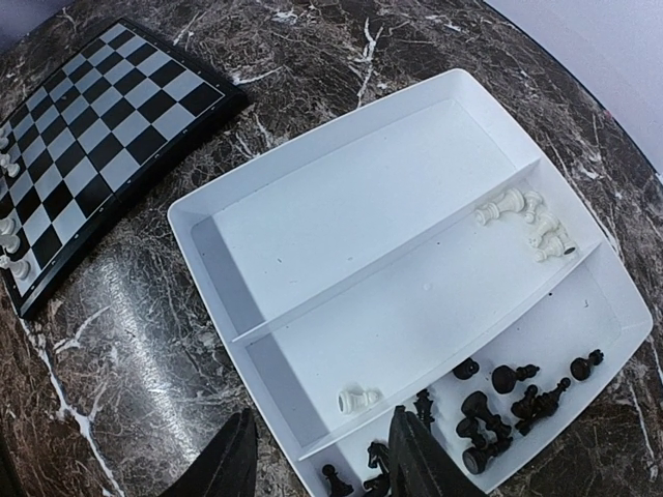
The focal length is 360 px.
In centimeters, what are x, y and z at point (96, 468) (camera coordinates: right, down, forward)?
(-17.4, 17.0, 20.0)

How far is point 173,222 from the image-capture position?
22.6cm

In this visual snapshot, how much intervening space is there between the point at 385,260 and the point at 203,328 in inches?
5.32

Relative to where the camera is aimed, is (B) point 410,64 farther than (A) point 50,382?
Yes

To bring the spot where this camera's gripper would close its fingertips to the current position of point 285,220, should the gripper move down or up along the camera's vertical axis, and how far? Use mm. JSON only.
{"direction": "up", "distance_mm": 73}

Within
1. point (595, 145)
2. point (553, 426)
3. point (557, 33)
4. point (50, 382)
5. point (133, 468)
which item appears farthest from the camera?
point (557, 33)

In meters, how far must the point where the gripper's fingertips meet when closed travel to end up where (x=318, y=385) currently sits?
0.130

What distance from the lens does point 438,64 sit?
0.309 meters

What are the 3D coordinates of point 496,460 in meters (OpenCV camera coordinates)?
(0.114, 0.138, 0.184)

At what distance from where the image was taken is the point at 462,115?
0.929ft

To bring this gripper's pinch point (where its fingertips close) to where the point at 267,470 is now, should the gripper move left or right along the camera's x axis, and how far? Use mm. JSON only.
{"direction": "left", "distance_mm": 36}

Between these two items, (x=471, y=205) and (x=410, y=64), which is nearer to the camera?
(x=471, y=205)

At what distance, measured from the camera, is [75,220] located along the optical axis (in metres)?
0.252

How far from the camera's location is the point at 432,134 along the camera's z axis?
0.277m

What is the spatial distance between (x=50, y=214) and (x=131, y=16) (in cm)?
32.6

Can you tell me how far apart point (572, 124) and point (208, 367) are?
0.395m

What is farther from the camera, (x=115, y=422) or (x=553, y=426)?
(x=115, y=422)

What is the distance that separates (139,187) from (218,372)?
16.2 cm

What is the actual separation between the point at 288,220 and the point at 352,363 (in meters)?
0.111

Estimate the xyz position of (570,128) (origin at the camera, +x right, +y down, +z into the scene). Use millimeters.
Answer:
(248, -120, 281)

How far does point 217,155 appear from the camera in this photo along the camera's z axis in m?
0.283

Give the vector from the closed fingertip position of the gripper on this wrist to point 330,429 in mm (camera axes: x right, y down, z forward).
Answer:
(5, 63, 114)

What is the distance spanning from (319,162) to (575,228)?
21.0 cm

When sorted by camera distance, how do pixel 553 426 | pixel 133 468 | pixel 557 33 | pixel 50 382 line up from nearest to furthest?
pixel 553 426 → pixel 133 468 → pixel 50 382 → pixel 557 33

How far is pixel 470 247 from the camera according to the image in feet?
0.799

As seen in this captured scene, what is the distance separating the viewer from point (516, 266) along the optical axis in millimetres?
237

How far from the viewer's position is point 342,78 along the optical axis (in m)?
0.306
